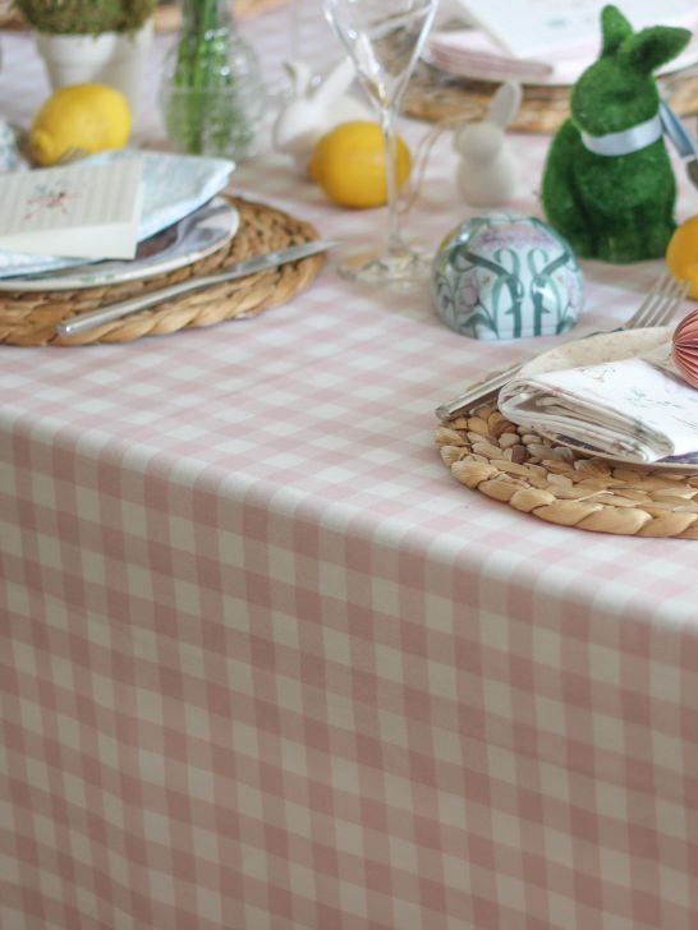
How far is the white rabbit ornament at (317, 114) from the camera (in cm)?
249.2
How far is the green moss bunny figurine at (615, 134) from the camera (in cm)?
225.9
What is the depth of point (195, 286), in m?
2.219
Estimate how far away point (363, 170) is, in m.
2.411
